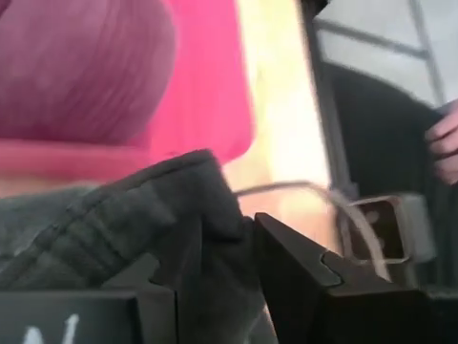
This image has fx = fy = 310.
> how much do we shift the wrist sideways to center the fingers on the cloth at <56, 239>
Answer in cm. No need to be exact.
Lining my fingers up with the cloth at <56, 239> takes a sideways move of 5 centimetres to the left.
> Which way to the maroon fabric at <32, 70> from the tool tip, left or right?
Relative to my fingers, the maroon fabric at <32, 70> is on my left.
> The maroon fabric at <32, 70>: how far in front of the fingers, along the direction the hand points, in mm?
Only counting the approach direction, the maroon fabric at <32, 70> is forward of the fingertip plane by 25 millimetres.
